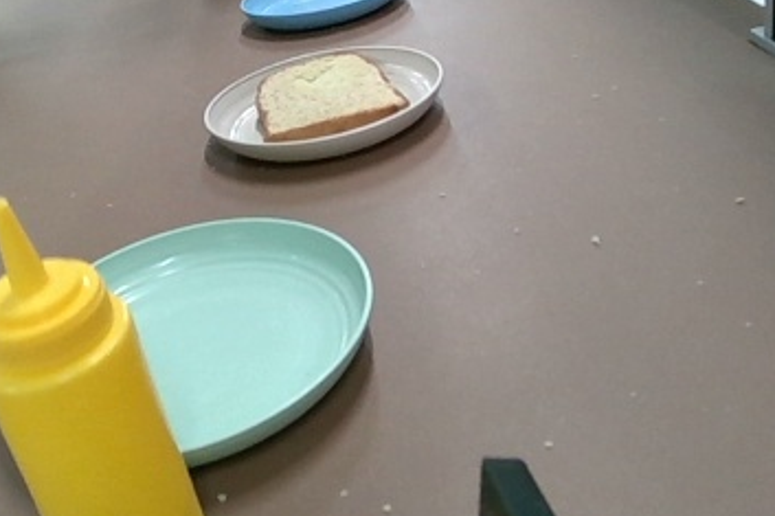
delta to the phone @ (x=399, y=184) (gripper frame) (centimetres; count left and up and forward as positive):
Phone not found
required lateral move for the yellow bottle @ (x=99, y=481):
left
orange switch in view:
NO
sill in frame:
NO
